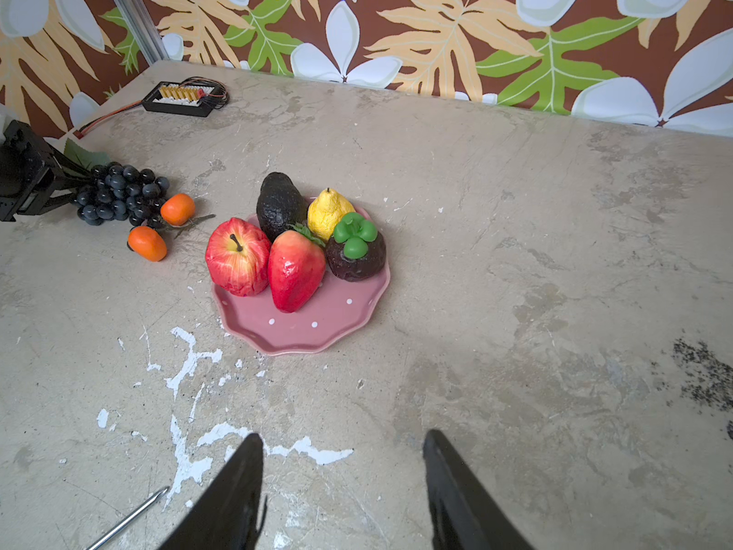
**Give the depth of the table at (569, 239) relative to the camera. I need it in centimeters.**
36.9

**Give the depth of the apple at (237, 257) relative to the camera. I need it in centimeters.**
28.3

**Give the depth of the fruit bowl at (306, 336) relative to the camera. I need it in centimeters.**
31.0

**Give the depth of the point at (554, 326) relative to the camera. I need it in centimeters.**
31.8

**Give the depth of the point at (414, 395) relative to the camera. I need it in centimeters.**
28.8

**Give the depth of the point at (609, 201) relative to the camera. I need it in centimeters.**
39.5

